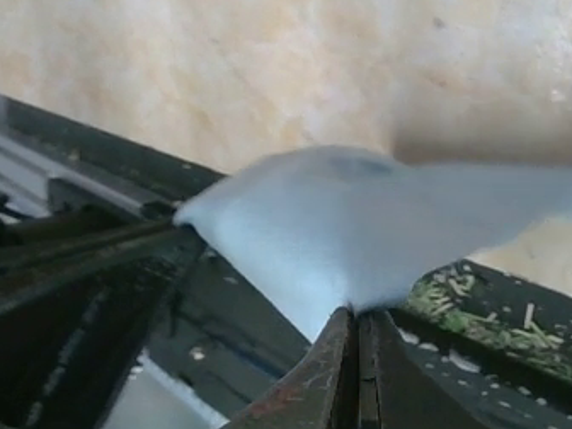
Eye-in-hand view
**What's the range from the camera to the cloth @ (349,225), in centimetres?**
Its depth is about 16.0 cm.

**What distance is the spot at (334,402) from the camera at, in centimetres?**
Around 9.0 cm.

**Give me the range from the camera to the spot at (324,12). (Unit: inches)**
11.2 in, roughly.

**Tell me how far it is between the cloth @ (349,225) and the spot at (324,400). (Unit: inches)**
Somewhere around 2.9 in.

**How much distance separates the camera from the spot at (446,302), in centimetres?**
Depth: 28.2 cm.

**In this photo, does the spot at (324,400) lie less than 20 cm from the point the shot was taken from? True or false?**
True.

